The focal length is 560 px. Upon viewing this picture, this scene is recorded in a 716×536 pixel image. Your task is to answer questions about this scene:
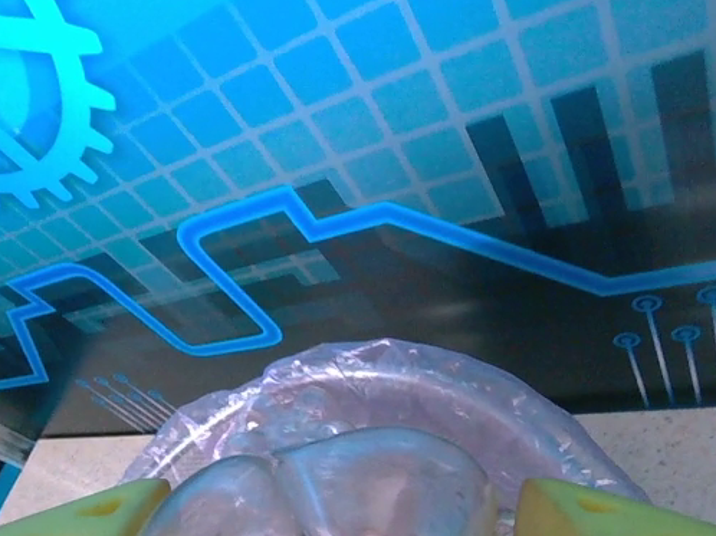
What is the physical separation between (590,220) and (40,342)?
0.561 metres

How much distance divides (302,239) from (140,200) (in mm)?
117

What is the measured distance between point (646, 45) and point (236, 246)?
10.86 inches

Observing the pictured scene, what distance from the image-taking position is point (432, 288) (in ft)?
1.311

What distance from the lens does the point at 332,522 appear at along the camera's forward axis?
0.266 ft

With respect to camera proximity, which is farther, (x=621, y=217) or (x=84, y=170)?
(x=84, y=170)

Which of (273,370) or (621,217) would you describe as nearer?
(273,370)

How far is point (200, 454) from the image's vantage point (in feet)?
0.866

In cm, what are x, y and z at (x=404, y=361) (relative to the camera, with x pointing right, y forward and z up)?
(1.9, 22.7, -3.8)

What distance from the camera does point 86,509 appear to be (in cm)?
7.6

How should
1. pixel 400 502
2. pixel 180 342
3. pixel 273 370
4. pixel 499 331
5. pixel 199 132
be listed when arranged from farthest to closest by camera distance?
pixel 180 342 > pixel 499 331 > pixel 199 132 > pixel 273 370 > pixel 400 502

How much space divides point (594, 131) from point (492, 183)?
5.9 centimetres

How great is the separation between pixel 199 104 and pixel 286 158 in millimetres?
57

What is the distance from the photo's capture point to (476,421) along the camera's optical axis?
206 mm

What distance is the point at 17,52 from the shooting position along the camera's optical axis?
314 millimetres

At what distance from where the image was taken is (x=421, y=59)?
273mm

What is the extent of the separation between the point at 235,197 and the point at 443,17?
176 mm

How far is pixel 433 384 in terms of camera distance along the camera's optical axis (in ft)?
0.714

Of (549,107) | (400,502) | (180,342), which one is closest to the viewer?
(400,502)

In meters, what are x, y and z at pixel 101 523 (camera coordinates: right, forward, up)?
(-0.034, 0.071, -0.034)

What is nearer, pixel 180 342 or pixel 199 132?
pixel 199 132

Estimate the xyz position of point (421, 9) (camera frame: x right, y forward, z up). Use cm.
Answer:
(2.8, 25.6, 11.4)

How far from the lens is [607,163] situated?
0.297m
